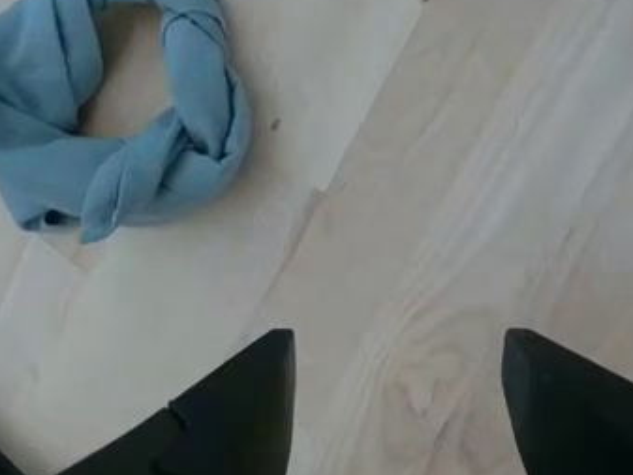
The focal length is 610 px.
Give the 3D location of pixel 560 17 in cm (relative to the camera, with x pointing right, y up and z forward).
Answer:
(9.4, 8.4, 23.0)

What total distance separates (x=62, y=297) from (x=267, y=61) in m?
0.16

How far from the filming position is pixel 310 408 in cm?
26.2

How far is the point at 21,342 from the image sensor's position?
33.2 centimetres

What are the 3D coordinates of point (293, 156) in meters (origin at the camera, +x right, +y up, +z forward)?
(-0.010, 0.036, 0.272)

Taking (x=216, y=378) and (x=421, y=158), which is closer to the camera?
(x=216, y=378)

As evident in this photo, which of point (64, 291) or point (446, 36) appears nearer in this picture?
point (446, 36)

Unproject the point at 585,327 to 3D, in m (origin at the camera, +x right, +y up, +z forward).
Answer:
(0.100, -0.033, 0.219)

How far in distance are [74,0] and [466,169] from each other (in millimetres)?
197

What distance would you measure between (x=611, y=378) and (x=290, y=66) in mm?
224

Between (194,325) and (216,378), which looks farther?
(194,325)

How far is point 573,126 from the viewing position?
0.23 m

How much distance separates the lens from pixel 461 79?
9.62 inches

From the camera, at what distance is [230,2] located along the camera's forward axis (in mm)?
291

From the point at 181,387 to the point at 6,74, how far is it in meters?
0.17

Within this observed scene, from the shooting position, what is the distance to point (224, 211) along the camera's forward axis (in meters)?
0.28

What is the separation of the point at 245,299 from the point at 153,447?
0.704ft

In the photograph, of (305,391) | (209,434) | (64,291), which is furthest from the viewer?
(64,291)

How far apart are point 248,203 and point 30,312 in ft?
0.47

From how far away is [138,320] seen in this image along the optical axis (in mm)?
302

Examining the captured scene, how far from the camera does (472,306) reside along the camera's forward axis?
0.24 metres

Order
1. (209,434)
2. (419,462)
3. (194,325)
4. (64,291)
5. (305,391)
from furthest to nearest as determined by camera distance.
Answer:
(64,291)
(194,325)
(305,391)
(419,462)
(209,434)

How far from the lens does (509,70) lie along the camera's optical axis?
23.6 centimetres
